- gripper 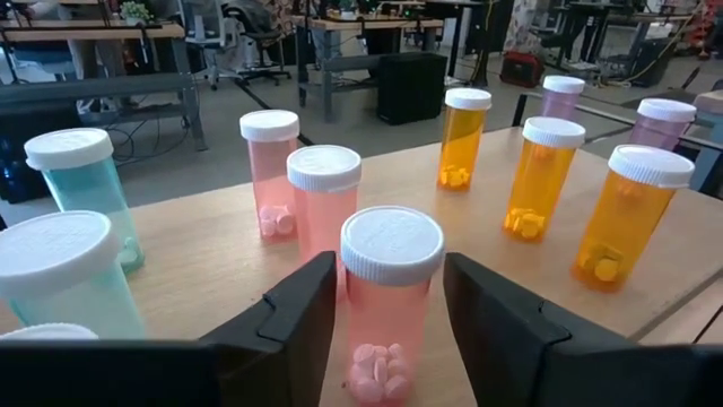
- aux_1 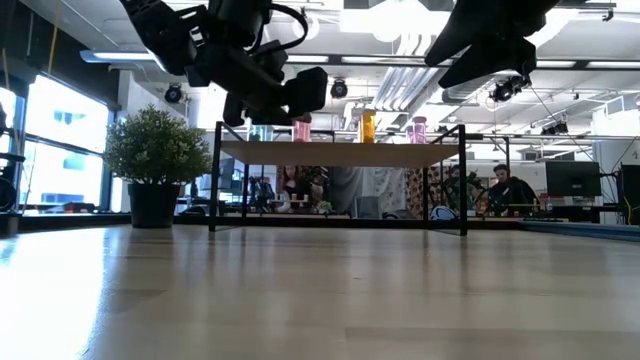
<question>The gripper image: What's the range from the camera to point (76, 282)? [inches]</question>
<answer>3.3</answer>
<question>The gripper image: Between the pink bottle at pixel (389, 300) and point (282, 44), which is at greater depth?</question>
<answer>point (282, 44)</answer>
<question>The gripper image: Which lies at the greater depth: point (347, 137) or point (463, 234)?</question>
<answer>point (347, 137)</answer>
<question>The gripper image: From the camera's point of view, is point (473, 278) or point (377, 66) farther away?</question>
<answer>point (377, 66)</answer>
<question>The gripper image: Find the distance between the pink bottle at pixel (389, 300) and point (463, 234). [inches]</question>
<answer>4.6</answer>
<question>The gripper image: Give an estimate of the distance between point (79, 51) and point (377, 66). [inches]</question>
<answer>79.5</answer>
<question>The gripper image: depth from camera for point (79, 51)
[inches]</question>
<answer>83.3</answer>
